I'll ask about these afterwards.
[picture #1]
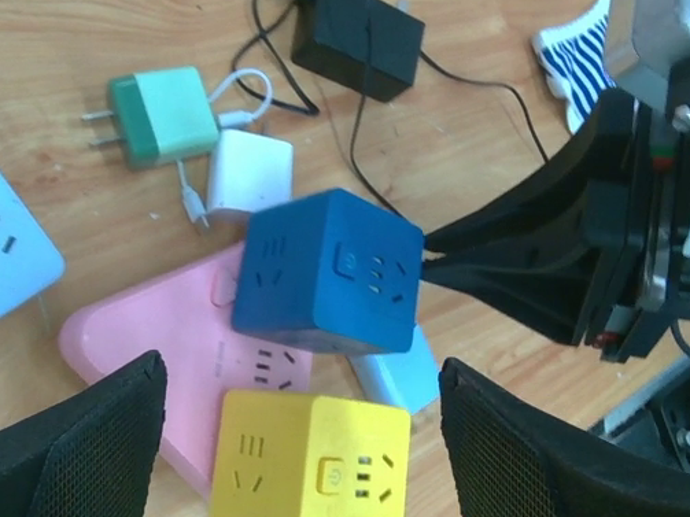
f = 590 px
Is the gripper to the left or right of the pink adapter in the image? Right
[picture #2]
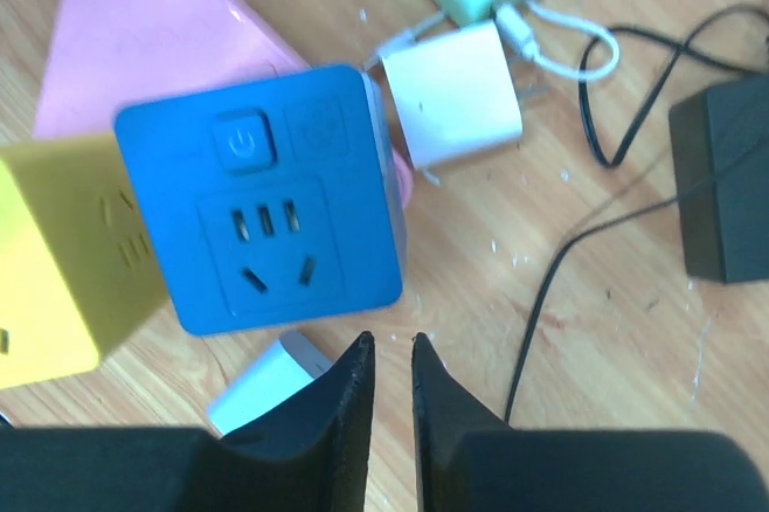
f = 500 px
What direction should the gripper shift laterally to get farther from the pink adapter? Right
